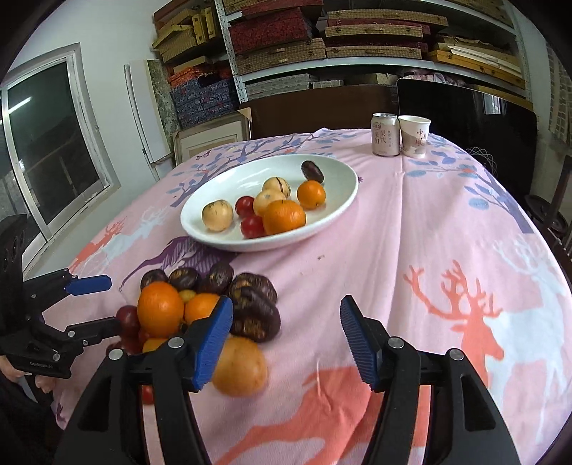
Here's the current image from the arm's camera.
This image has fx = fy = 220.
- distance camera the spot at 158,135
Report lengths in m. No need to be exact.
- 1.27 meters.
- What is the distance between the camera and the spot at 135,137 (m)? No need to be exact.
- 1.11 meters.
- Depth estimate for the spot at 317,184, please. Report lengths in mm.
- 272 millimeters.
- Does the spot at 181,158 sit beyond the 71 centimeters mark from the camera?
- Yes.
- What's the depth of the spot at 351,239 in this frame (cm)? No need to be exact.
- 24 centimeters.
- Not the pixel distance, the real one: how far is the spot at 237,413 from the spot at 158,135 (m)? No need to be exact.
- 1.73 meters.
